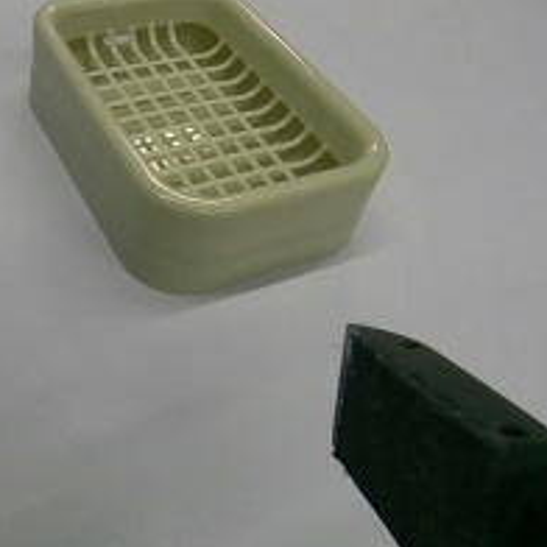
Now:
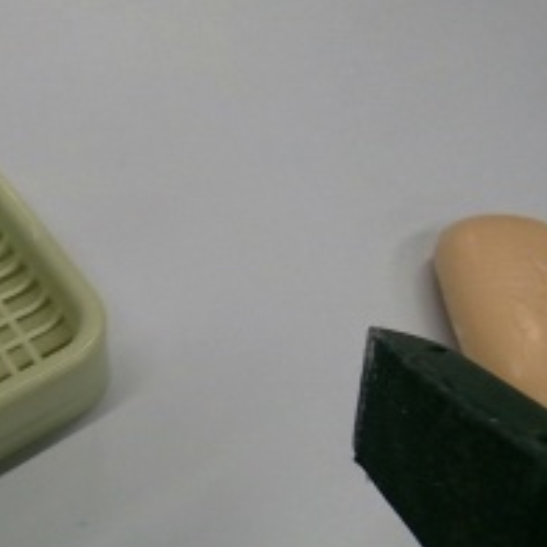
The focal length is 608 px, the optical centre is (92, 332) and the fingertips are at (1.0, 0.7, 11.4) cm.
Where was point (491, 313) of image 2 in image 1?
out of view
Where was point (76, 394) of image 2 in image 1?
[330, 226]
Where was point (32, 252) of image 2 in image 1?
[294, 91]
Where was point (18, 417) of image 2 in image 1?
[271, 230]
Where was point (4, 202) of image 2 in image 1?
[270, 42]
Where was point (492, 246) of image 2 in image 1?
out of view
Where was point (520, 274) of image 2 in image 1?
out of view
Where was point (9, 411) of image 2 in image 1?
[266, 217]
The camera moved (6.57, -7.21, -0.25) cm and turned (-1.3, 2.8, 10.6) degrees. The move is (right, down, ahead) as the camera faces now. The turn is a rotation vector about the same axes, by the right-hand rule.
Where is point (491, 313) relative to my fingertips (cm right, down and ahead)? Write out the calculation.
Match in image 1: out of view, so can't triangulate
Depth ≈ 20.7 cm
Right of the camera = (x − centre x) × depth ÷ focal length = (491 − 92) × 20.7 ÷ 608 = 13.6 cm
Down from the camera = (y − centre y) × depth ÷ focal length = (313 − 332) × 20.7 ÷ 608 = -0.6 cm
Offset = (right, down, depth) − fingertips = (13.6, -0.6, 20.7) − (1.0, 0.7, 11.4) = (12.6, -1.3, 9.3) cm
Would closing now pinch that exact spot? no
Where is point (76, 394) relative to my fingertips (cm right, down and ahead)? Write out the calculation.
Match in image 1: (330, 226)
Lens distortion: small
With the camera's turn undone = (330, 226) rotated by (1.3, -2.8, -10.6) degrees = (273, 175)
Parallax in y = 175 − 394 = -219 px
Pixels from centre = 175 − 332 = -157 px
Depth = (focal length × move down − pixels from centre × move ahead) ÷ parallax = (608 × (-7.21) − (-157) × (-0.25)) ÷ (-219) = (-4383.68 − 39.25) ÷ (-219) = -4422.93 ÷ (-219) = 20.2 cm
Right of the camera = (x − centre x) × depth ÷ focal length = (76 − 92) × 20.2 ÷ 608 = -0.5 cm
Down from the camera = (y − centre y) × depth ÷ focal length = (394 − 332) × 20.2 ÷ 608 = 2.1 cm
Offset = (right, down, depth) − fingertips = (-0.5, 2.1, 20.2) − (1.0, 0.7, 11.4) = (-1.5, 1.4, 8.8) cm
Would closing now pinch that exact spot? no
